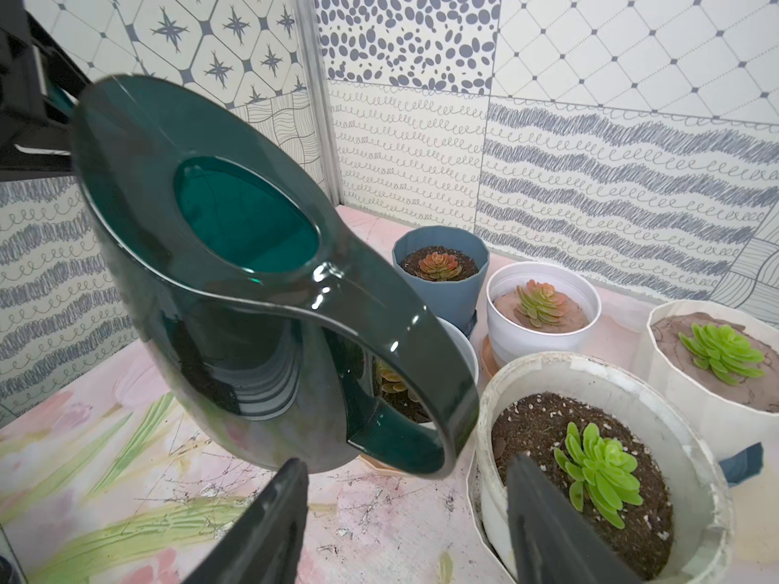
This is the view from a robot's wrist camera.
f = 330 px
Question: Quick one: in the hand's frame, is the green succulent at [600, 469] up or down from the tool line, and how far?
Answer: down by 133 millimeters

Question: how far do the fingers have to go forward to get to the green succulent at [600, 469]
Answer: about 98 millimeters

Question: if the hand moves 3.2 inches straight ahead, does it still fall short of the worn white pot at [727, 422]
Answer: yes

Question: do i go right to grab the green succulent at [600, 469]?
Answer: yes

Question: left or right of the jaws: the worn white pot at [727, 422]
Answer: right

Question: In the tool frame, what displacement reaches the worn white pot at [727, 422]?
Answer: right by 288 millimeters / down by 145 millimeters / forward by 150 millimeters

